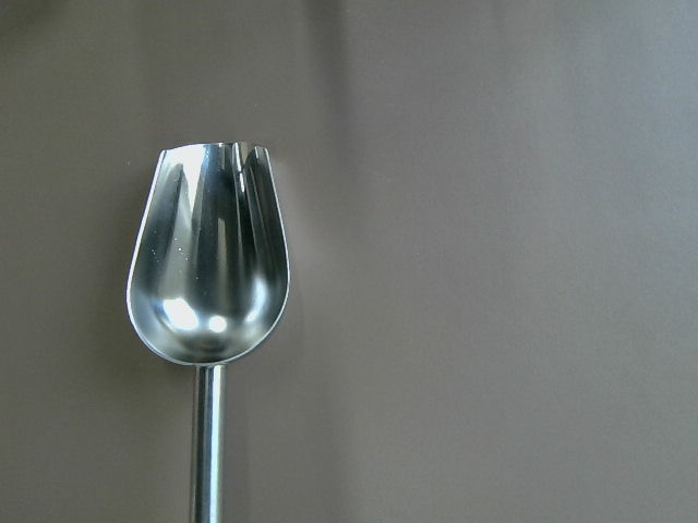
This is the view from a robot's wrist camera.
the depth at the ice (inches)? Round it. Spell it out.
No ice in this image
